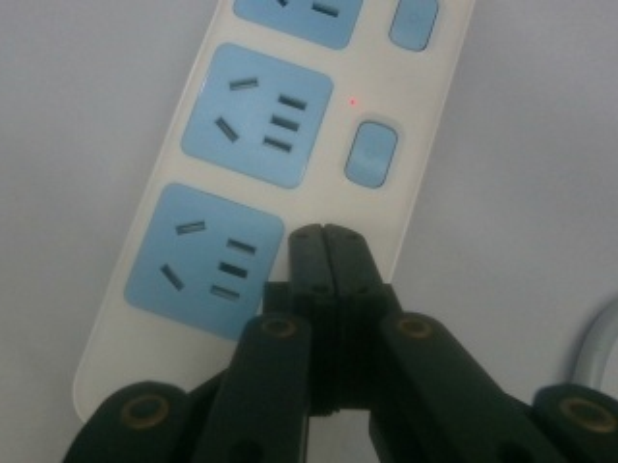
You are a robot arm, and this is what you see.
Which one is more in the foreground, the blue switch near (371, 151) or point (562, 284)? The blue switch near (371, 151)
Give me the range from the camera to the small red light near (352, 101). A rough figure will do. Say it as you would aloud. One hundred seventeen millimetres
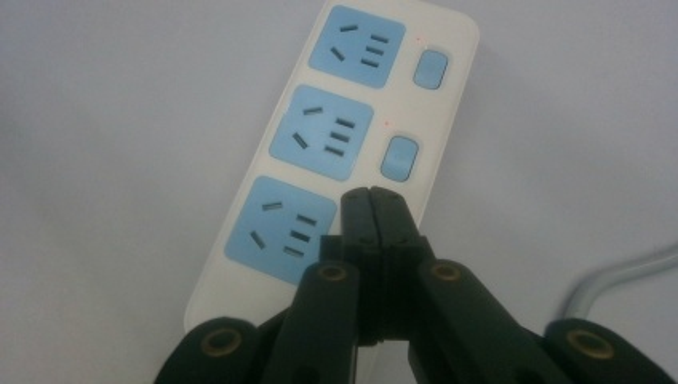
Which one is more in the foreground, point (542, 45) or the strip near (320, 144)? The strip near (320, 144)
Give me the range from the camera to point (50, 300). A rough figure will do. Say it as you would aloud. One hundred fifty-six millimetres
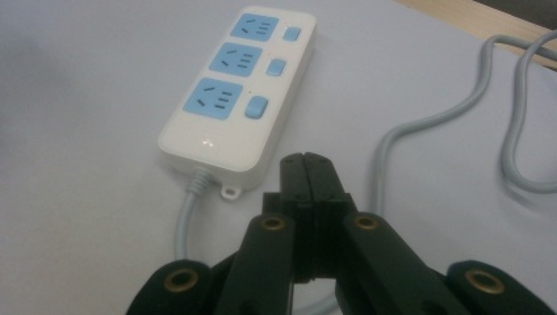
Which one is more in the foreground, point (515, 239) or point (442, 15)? Point (515, 239)
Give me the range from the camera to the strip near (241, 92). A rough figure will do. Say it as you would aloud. Two hundred four millimetres
